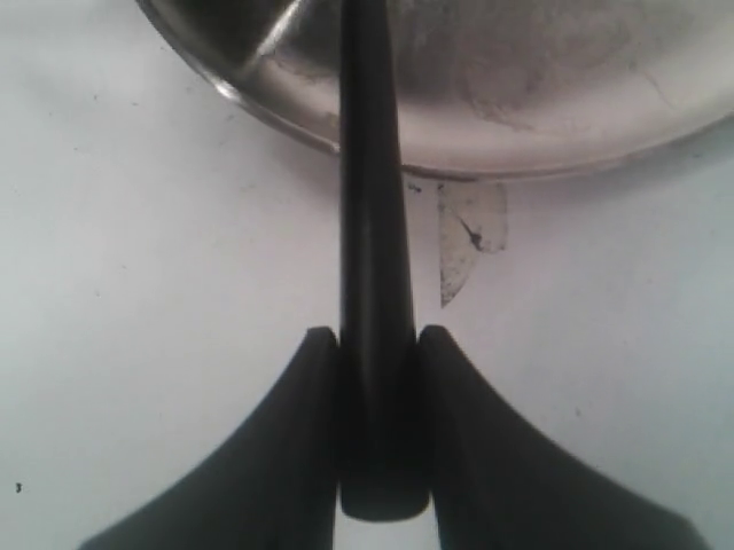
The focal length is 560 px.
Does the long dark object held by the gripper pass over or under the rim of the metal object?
Over
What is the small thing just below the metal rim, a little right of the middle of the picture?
It is a thin, see-through scrap that looks like a piece of tape or film, with dark specks on it.
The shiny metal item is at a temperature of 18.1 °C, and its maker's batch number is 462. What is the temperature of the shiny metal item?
The shiny metal item is at 18.1 °C.
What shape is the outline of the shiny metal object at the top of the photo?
Round
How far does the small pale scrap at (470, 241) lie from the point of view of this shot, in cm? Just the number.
16.7
